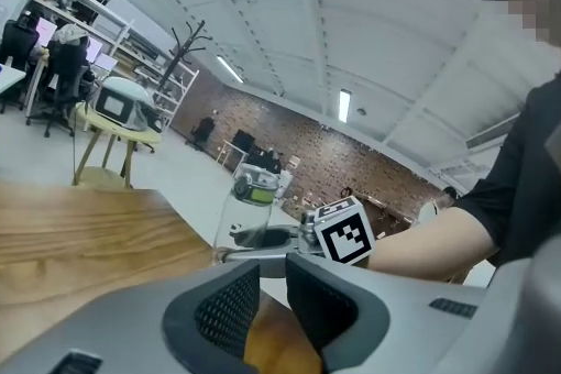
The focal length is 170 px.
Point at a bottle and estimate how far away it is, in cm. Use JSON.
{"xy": [244, 219], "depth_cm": 21.9}
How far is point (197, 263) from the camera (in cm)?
26.7
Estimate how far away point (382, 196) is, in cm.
362.2
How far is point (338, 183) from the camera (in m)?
3.942
